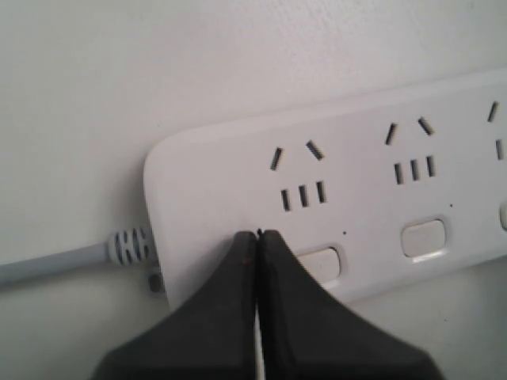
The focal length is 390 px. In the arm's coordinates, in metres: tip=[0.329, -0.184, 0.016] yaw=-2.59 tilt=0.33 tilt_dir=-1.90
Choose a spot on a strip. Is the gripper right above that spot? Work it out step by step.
Strip: at (356, 199)
Spot straight below the gripper: (235, 242)
Gap right in the image: about 0.038 m
Gap up in the image: about 0.020 m
Image right, in the arm's axes = (cos(yaw), sin(yaw)) = (cos(-2.59), sin(-2.59)) = (-0.852, -0.524)
Image up, in the arm's axes = (-sin(yaw), cos(yaw)) = (0.524, -0.852)
Move = gap right * image right + gap up * image up = 0.038 * (-0.852, -0.524) + 0.020 * (0.524, -0.852) = (-0.022, -0.037) m
Target = tip + move = (0.329, -0.184) + (-0.022, -0.037) = (0.307, -0.221) m
Distance to move = sqrt((-0.022)^2 + (-0.037)^2) = 0.043 m
Lined up (within 0.02 m)? 0.043 >= 0.02, so no
